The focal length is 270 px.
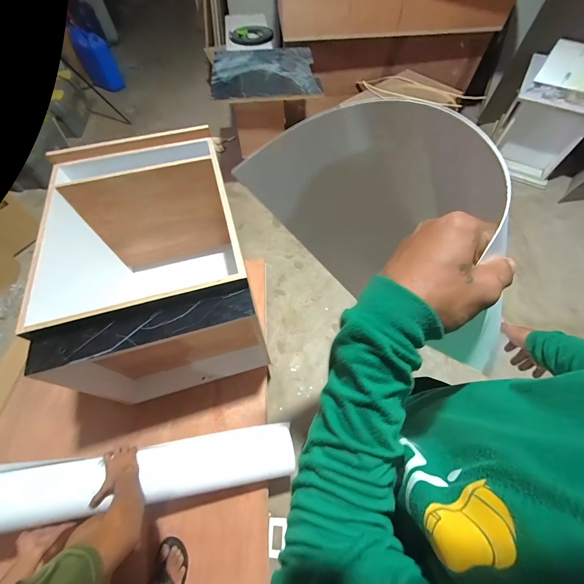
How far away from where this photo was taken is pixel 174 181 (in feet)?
3.849

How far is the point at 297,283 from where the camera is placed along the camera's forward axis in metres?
1.681

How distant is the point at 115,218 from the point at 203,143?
0.520 meters

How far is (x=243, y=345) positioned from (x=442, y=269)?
3.615 ft

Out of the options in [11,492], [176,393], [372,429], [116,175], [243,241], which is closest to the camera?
[372,429]

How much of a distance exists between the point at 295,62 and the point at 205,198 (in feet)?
3.770

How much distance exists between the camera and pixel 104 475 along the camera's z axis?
844 mm

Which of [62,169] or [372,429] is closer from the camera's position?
[372,429]

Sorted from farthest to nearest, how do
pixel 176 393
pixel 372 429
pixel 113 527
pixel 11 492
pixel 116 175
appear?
pixel 176 393 > pixel 116 175 > pixel 11 492 > pixel 113 527 > pixel 372 429

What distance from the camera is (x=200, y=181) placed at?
1202 mm

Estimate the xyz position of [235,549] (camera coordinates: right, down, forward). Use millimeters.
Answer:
(-196, 898, 947)

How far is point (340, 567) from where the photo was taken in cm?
17.4

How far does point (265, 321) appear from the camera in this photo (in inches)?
57.33

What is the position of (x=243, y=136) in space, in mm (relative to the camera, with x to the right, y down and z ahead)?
(-312, -1009, 1766)

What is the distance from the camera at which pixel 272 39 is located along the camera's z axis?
1.887m

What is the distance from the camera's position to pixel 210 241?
59.12 inches

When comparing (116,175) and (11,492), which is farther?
(116,175)

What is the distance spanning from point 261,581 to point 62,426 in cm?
100.8

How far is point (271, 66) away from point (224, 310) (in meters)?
1.650

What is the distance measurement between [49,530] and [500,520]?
1200 millimetres

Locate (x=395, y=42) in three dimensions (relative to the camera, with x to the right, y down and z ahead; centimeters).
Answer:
(81.5, -195.1, 212.6)

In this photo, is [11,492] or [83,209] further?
[83,209]

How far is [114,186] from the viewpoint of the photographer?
3.665 ft
